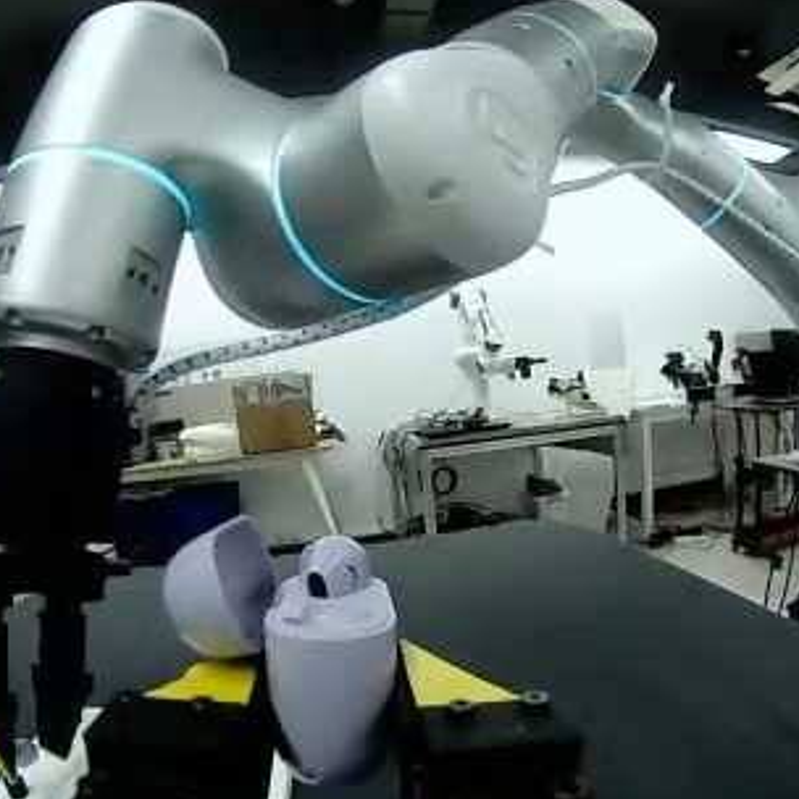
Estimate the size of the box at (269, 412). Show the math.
True span ≈ 33.8 cm
Edge pixels: (234, 417), (310, 408)
Span in pixels = sqrt((310 - 234)^2 + (417 - 408)^2) = 77 px
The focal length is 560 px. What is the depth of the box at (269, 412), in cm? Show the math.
Distance from the camera = focal length * true span / span in pixels = 560 * 33.8 / 77 = 245.8 cm
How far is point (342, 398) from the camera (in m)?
3.099
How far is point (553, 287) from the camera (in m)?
3.088
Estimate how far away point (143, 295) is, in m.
0.215
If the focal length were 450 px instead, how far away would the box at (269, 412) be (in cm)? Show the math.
Distance from the camera = focal length * true span / span in pixels = 450 * 33.8 / 77 = 197.5 cm
